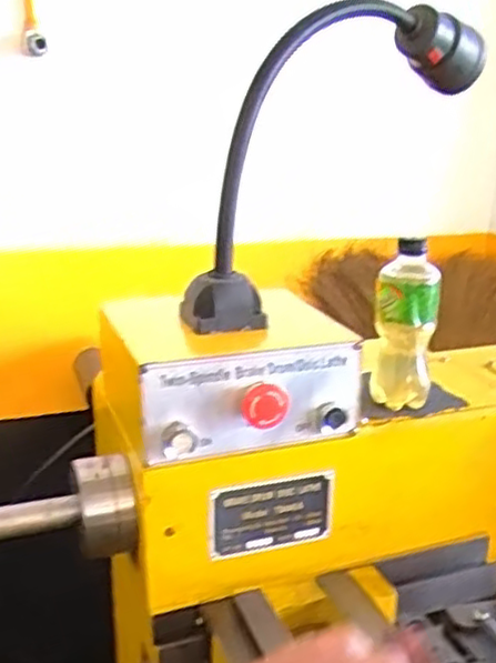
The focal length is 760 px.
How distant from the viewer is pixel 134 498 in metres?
0.644

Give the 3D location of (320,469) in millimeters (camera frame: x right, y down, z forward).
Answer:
(64, 123, 667)

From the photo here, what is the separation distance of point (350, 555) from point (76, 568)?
0.724m

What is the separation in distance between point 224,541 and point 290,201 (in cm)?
59.7

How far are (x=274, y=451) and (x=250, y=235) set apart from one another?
557 millimetres

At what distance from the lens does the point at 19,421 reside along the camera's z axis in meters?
1.133

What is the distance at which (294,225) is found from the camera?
116.5 cm

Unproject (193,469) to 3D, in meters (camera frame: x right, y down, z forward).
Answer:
(-0.045, 0.115, 0.629)

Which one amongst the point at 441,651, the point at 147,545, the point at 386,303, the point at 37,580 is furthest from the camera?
the point at 37,580

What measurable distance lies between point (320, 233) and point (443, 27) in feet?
1.533

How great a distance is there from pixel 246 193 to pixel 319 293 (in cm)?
23.2

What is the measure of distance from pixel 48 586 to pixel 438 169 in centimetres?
94.2

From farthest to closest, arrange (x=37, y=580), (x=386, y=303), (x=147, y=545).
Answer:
(x=37, y=580)
(x=386, y=303)
(x=147, y=545)

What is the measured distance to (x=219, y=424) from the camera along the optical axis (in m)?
0.626

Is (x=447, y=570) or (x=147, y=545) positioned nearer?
(x=147, y=545)

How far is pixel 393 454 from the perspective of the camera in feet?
2.274

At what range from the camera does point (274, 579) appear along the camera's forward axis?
2.223 feet

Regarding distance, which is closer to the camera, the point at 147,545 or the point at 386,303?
the point at 147,545

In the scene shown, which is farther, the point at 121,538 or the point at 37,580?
the point at 37,580

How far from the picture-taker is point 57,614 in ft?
4.330

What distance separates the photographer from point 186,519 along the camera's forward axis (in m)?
0.637

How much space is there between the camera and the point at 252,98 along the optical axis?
25.41 inches

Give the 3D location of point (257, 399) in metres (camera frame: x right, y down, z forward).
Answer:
(0.008, 0.054, 0.600)
